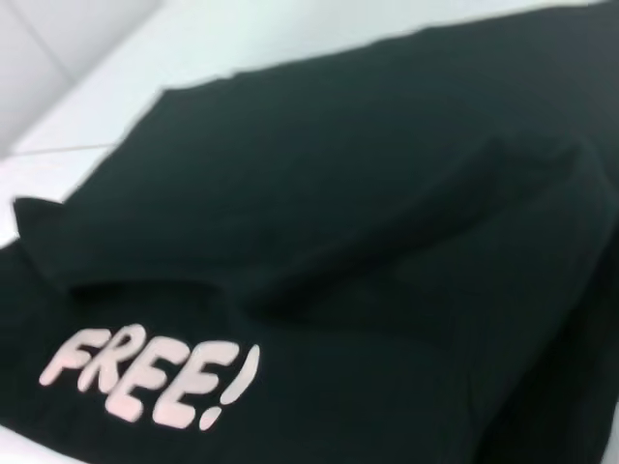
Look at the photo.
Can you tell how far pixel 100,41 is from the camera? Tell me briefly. 0.982m or so.
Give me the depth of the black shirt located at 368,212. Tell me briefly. Looks like 0.374m.
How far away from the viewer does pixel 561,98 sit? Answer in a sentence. It's 0.381m away.
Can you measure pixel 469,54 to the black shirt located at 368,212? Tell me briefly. About 0.182m.
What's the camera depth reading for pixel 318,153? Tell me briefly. Estimated at 0.450m.
